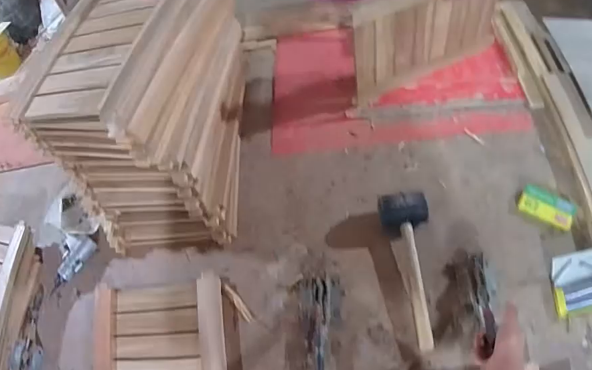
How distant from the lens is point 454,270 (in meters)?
0.737

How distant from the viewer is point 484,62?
972 mm

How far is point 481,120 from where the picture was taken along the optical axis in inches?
35.27

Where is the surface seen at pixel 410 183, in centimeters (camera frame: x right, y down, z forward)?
(24.0, -0.3, 84.8)

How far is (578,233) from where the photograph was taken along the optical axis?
706 millimetres

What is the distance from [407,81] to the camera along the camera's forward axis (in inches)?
38.71

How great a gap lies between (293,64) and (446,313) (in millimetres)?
767

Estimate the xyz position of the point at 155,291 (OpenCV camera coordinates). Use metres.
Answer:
(-0.297, 0.222, 0.811)

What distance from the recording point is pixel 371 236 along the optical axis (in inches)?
31.50

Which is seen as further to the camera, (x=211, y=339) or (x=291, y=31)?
(x=291, y=31)

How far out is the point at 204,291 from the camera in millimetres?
796

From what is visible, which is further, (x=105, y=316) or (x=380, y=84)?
(x=380, y=84)

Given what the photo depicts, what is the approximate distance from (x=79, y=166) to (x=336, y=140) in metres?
0.573

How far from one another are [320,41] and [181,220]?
65.3 centimetres

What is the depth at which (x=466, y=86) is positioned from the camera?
0.947 metres

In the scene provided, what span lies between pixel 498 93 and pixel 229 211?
70.1 cm

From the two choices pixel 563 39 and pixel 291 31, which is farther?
pixel 291 31

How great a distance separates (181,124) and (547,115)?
0.814 m

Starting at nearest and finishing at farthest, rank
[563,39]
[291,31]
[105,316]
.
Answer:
[105,316] → [563,39] → [291,31]

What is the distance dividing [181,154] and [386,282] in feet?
1.448

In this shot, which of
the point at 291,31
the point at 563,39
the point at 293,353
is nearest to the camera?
the point at 293,353

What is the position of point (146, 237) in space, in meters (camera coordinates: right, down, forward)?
(-0.331, 0.114, 0.863)

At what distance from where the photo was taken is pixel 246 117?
103.1 centimetres
